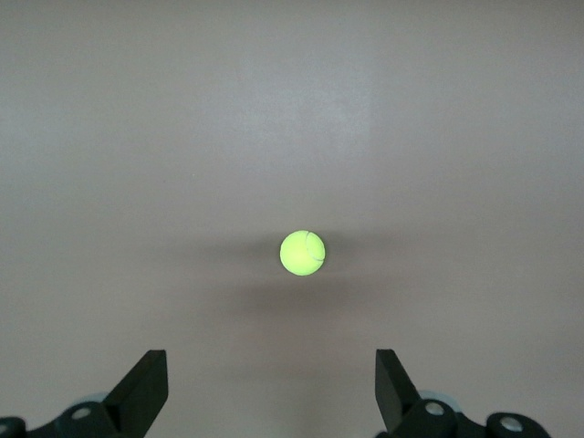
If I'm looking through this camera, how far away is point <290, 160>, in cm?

52.8 centimetres

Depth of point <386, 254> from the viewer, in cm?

55.2 centimetres

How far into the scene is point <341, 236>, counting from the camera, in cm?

54.8 centimetres

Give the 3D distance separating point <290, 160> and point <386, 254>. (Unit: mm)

208 millimetres

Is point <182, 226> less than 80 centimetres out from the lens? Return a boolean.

true

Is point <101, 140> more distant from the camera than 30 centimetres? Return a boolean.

true

